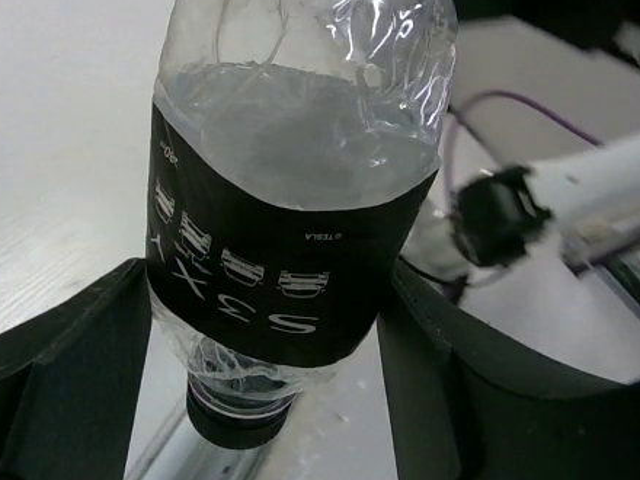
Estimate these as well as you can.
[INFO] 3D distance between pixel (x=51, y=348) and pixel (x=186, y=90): 5.1 cm
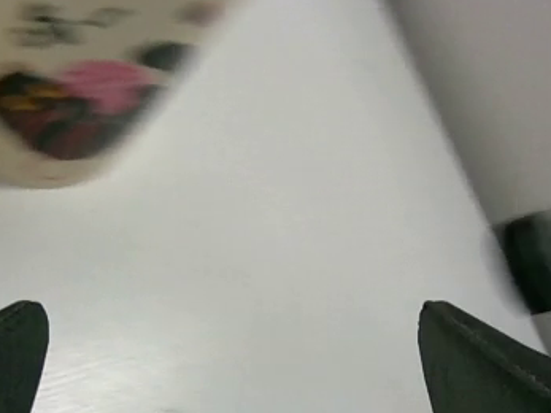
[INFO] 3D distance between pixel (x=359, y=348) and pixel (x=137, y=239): 25.1 cm
